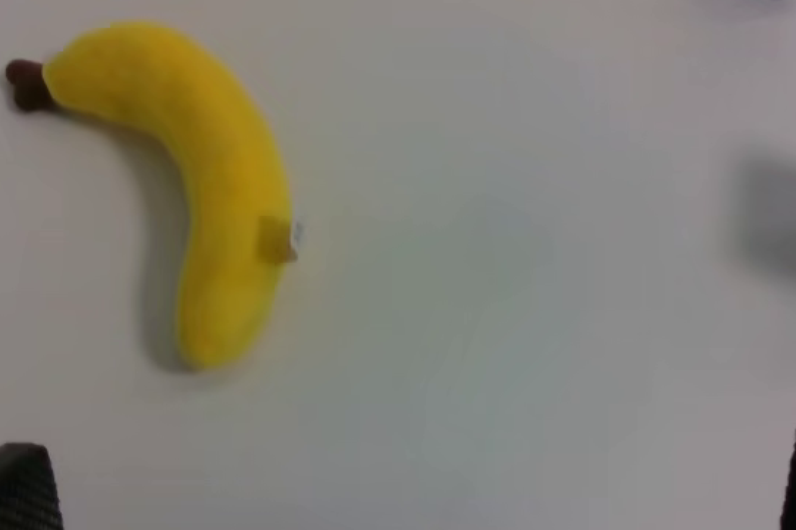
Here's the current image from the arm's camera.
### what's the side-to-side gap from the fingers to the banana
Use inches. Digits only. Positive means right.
-3.9

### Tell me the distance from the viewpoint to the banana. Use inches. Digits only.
13.7

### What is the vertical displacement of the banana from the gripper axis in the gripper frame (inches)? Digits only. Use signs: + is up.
0.4

